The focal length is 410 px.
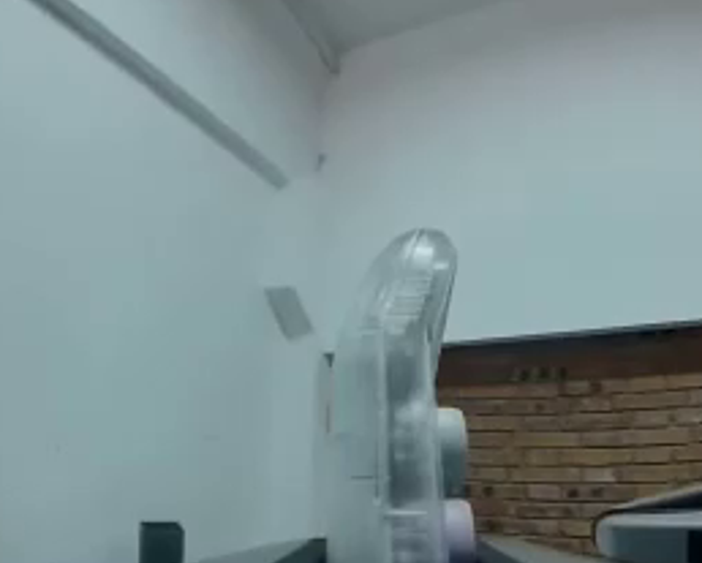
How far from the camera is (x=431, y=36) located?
2206mm

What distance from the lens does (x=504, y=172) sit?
166.1 cm

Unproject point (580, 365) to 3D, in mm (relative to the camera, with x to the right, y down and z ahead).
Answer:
(870, 305, 1389)

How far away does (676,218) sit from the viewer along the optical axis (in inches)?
49.24

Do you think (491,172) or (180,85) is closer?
(180,85)

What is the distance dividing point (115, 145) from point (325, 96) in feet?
4.664

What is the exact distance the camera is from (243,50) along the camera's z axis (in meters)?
1.780

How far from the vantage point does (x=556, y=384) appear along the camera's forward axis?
4.620 ft

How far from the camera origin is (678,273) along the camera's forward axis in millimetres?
1190

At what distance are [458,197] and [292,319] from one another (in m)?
0.887

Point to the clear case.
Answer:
[404,545]

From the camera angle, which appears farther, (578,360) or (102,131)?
(578,360)

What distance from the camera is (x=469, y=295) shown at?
5.088ft

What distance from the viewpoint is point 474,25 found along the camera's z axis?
6.835 ft

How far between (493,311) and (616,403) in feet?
1.904

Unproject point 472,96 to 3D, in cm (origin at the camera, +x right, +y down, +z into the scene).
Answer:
(56.6, -91.2, 189.5)

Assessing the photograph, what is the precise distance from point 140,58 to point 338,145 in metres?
1.111
